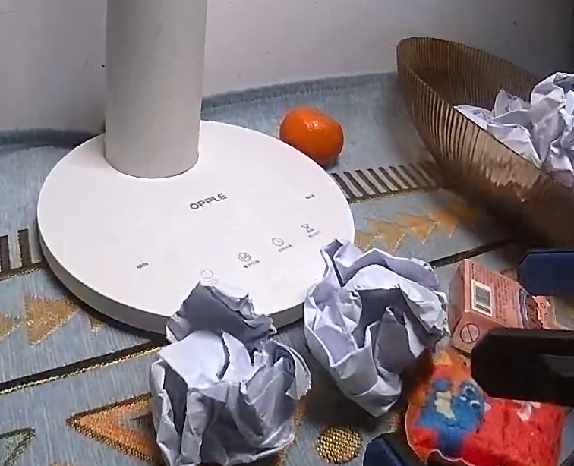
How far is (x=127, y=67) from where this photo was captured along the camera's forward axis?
19.6 centimetres

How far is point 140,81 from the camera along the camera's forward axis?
0.20 metres

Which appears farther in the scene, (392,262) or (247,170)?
(247,170)

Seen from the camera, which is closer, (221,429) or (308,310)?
(221,429)

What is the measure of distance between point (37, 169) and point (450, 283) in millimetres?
242

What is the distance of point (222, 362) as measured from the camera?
129 mm

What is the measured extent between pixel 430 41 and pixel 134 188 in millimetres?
307

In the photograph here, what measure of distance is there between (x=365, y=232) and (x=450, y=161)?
3.03 inches

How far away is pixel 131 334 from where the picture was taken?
6.98 inches

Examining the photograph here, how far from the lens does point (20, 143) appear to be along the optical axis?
255mm

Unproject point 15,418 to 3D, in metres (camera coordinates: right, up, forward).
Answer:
(-0.095, -0.066, 0.136)

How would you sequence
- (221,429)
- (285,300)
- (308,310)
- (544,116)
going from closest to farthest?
1. (221,429)
2. (308,310)
3. (285,300)
4. (544,116)

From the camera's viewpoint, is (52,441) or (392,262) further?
(392,262)

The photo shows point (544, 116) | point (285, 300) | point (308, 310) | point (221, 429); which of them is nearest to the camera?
point (221, 429)

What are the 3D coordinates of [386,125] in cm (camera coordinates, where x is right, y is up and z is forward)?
(8.5, 8.8, 37.4)

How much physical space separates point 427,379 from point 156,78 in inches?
6.84

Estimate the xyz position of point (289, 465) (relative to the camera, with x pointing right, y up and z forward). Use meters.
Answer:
(0.004, -0.081, 0.152)

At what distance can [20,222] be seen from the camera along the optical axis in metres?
0.21

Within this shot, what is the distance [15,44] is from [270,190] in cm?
16.9

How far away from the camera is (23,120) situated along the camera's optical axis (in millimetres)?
252

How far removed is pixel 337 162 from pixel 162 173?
13.0cm

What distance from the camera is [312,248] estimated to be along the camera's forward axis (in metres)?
0.22

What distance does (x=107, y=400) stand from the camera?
15.3 centimetres
